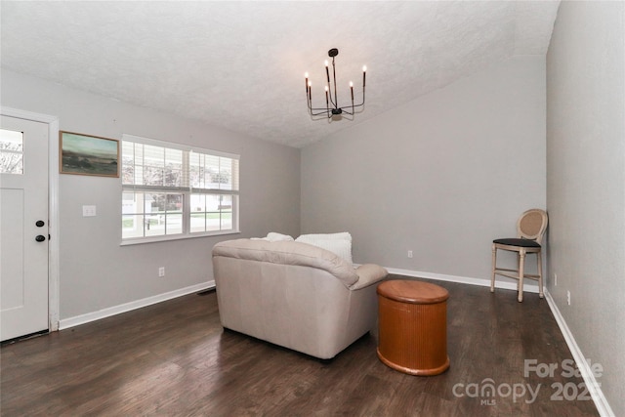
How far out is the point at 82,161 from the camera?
10.3 ft

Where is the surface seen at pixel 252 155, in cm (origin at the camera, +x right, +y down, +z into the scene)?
(-102, -90, 521)

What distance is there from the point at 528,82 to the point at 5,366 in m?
6.43

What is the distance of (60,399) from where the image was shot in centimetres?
191

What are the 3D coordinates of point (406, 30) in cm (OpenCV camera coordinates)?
(104, -196, 338)

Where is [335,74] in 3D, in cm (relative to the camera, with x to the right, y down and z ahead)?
(30, -175, 400)

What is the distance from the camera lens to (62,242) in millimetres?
3023

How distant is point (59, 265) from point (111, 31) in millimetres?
2235

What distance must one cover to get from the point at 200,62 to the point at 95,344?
285 cm

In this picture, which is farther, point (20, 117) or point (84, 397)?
point (20, 117)

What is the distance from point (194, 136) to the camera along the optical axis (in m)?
4.25

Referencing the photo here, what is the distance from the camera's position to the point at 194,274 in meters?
4.32

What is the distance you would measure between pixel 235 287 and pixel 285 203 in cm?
339

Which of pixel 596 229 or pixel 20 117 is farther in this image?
pixel 20 117

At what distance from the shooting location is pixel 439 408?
5.94ft

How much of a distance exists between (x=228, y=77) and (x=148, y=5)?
120 cm

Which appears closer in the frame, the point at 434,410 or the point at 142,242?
the point at 434,410

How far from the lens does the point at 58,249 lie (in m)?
3.00

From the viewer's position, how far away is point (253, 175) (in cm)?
525

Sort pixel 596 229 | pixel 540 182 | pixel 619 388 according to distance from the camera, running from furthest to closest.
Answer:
pixel 540 182 > pixel 596 229 > pixel 619 388

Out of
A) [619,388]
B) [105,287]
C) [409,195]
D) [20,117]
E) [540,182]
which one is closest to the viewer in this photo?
[619,388]

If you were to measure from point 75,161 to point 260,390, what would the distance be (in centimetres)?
286

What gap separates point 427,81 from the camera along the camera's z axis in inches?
183
